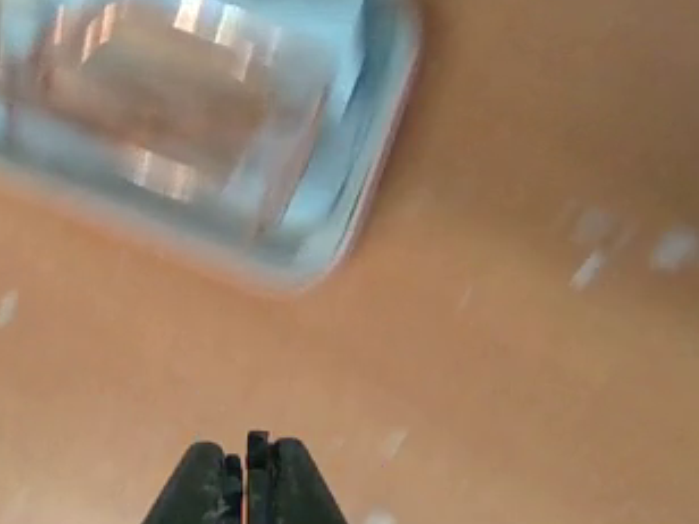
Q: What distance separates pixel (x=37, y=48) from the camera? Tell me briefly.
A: The camera is 21.1 centimeters from pixel (x=37, y=48).
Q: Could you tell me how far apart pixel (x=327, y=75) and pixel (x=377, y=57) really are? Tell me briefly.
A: Looks like 1.2 centimeters.
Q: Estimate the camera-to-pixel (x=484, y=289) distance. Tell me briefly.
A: Somewhere near 19.6 centimeters.
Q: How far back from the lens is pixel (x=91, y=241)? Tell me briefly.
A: The camera is 21.3 centimeters from pixel (x=91, y=241).
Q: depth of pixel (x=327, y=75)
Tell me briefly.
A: That's 18.9 centimeters.
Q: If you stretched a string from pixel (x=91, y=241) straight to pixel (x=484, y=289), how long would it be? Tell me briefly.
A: Somewhere around 9.3 centimeters.
